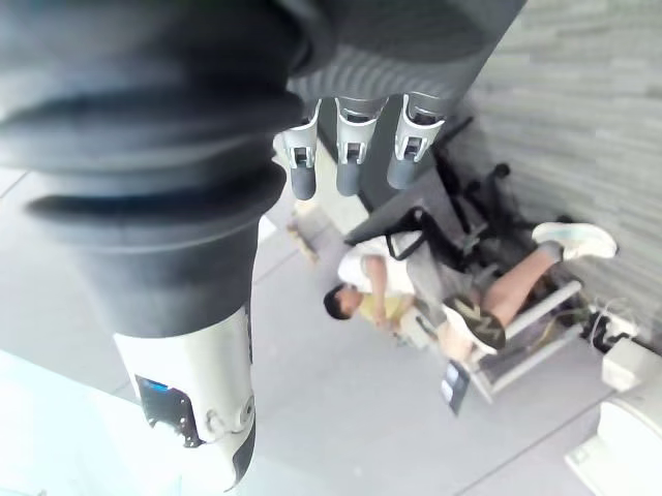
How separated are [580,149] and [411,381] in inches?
52.02

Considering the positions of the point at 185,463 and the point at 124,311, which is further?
the point at 185,463

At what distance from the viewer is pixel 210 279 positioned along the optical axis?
64mm

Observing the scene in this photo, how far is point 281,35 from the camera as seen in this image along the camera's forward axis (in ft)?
0.152

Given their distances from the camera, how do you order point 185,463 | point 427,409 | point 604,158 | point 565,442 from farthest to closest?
point 427,409 > point 565,442 > point 604,158 > point 185,463

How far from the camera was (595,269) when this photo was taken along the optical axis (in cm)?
132.0

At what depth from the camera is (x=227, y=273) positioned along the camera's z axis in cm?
6.6

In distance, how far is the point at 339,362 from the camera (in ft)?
6.683

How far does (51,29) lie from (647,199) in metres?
1.342

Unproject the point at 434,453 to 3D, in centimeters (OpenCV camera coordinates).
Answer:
(53.1, 91.0, 146.6)

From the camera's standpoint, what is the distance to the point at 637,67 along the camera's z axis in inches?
27.85

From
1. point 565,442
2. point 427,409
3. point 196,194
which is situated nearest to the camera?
point 196,194

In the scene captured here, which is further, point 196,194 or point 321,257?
point 321,257

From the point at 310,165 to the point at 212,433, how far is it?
0.098 metres

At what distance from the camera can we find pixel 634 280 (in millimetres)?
1144

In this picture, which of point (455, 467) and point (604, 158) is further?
point (455, 467)

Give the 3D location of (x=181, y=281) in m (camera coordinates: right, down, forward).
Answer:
(-0.027, 0.004, 0.061)

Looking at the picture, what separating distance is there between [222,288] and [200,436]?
1.75 inches

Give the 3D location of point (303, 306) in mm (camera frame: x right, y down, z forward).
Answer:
(-104, 268, 1780)

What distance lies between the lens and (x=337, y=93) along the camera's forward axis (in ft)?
0.271

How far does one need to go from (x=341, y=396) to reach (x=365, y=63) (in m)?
2.008

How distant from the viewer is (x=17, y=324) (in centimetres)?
137.5

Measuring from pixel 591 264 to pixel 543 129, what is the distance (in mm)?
637
